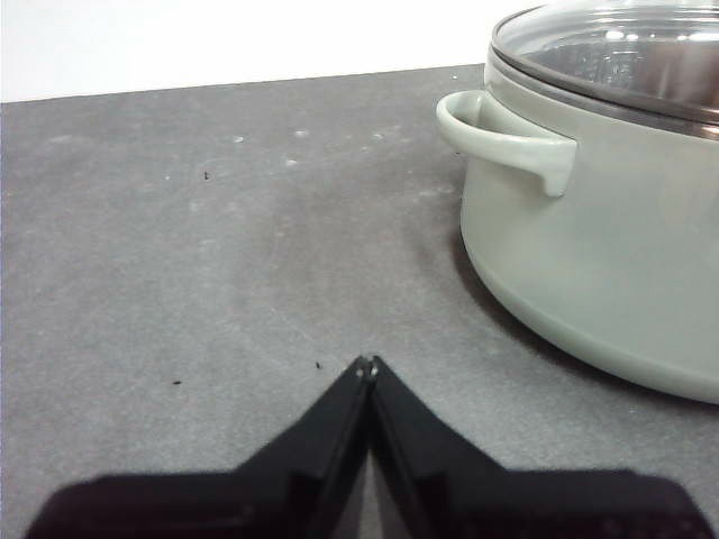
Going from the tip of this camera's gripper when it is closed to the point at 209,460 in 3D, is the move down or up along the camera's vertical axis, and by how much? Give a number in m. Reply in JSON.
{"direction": "down", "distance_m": 0.058}

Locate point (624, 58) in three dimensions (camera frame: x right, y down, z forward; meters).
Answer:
(0.164, -0.135, 0.328)

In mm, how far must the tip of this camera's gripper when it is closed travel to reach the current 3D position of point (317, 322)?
169

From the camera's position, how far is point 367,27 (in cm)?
68.0

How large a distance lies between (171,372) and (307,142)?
0.313 metres

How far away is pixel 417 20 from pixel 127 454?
2.104 feet

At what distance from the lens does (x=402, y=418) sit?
95 mm

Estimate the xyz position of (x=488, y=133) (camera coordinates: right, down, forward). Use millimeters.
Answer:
(48, -55, 205)

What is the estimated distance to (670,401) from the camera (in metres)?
0.248

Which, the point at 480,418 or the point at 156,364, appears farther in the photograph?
the point at 156,364

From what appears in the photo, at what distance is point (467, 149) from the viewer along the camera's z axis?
212 mm

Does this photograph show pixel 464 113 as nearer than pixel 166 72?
Yes

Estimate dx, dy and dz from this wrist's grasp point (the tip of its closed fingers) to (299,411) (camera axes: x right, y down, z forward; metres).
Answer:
(-0.033, 0.042, 0.115)

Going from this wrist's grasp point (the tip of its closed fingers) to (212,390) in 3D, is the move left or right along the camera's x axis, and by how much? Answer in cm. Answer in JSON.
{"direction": "left", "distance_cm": 7.9}

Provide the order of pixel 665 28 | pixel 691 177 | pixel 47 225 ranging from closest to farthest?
pixel 691 177, pixel 665 28, pixel 47 225

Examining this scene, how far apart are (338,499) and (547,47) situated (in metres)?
0.306

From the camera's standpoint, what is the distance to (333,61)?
0.698 m

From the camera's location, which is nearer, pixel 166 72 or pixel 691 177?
pixel 691 177

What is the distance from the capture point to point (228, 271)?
34.2cm

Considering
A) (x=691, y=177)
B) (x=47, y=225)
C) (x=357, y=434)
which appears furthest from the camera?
(x=47, y=225)

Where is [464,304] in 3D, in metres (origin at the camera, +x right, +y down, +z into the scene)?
(0.059, 0.021, 0.310)

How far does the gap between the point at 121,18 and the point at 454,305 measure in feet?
1.897

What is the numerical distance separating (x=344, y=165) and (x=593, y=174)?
30.0 cm

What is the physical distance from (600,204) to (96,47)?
0.664 meters

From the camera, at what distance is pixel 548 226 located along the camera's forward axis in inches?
8.87

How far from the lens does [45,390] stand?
26.2 cm

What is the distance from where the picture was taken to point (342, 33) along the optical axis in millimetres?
679
